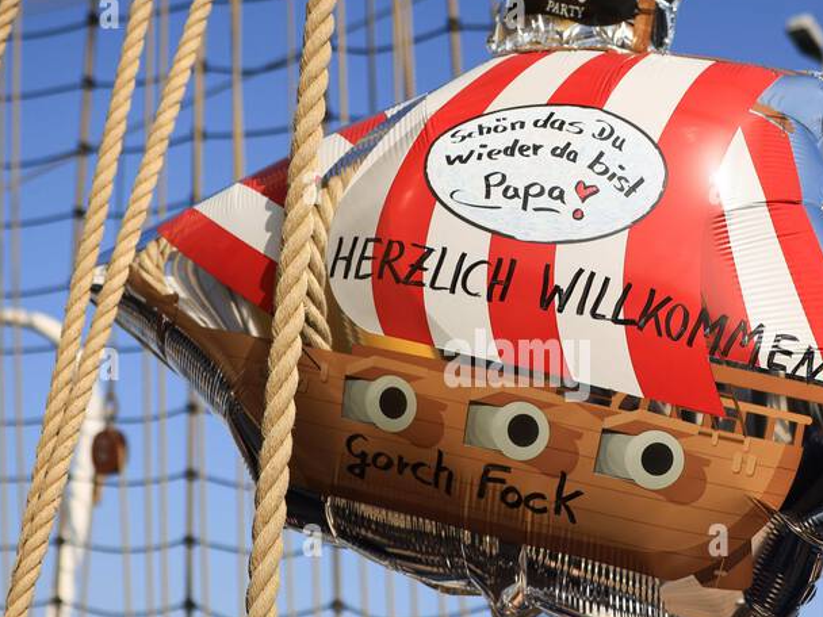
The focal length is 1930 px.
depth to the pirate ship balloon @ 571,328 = 1.738 m
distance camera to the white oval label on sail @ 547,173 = 1.778 m
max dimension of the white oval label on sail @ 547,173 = 0.221 m
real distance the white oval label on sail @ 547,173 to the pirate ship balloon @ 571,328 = 0.151 m
